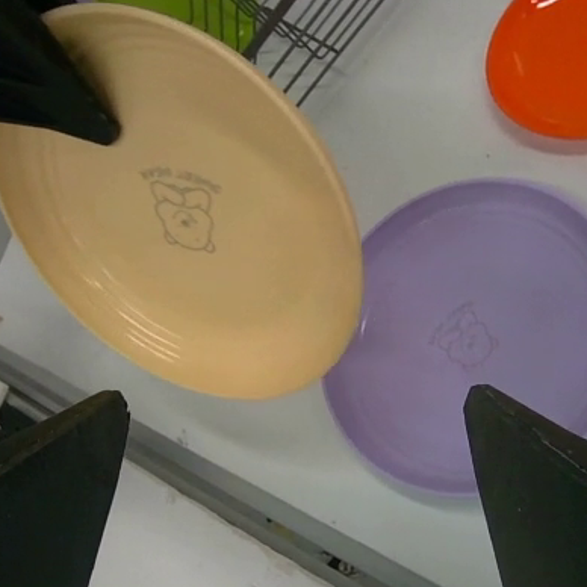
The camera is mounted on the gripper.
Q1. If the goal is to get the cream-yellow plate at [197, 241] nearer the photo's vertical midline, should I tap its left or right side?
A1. left

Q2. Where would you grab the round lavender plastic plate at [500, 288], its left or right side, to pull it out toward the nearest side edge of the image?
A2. right

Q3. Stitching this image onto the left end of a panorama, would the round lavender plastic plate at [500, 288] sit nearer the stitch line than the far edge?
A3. yes

